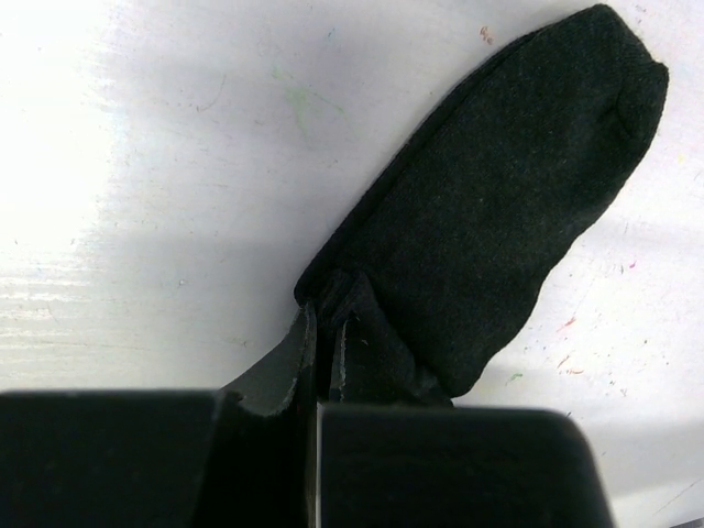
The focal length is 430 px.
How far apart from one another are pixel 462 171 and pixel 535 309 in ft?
0.29

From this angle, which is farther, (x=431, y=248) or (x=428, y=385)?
(x=428, y=385)

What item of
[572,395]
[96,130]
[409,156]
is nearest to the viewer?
[96,130]

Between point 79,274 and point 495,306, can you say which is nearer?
point 79,274

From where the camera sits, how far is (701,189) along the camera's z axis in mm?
205

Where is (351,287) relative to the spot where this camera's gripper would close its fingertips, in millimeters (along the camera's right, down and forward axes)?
(6, -10, 5)

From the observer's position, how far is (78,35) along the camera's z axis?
4.00 inches

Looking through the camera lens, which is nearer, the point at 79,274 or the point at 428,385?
the point at 79,274

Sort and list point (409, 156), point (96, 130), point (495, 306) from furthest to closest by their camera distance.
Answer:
point (495, 306) > point (409, 156) > point (96, 130)

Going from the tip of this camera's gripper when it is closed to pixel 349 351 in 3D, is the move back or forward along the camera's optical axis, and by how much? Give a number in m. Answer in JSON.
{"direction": "back", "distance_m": 0.048}

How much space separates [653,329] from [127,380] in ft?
0.90

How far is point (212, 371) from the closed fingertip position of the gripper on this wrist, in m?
0.05

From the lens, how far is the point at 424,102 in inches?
5.45

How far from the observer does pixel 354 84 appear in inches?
5.06

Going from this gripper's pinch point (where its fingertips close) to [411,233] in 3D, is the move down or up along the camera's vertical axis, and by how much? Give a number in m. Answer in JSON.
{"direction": "up", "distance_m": 0.030}

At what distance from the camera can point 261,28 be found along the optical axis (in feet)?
0.37

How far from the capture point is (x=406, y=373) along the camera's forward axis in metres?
0.17

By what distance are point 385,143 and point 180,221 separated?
0.07 m

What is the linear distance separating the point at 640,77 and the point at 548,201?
52mm

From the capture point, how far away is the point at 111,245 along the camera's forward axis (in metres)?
0.13

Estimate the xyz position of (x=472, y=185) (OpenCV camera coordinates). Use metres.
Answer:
(0.044, -0.029, 0.156)

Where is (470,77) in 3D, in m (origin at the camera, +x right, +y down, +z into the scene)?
(0.039, -0.062, 0.139)

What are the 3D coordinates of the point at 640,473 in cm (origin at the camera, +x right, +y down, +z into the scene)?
(23.4, 16.7, 34.3)

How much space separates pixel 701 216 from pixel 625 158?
0.09 meters

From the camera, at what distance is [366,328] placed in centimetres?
15.6

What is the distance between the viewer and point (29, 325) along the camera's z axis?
129mm

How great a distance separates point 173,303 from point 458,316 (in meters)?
0.11
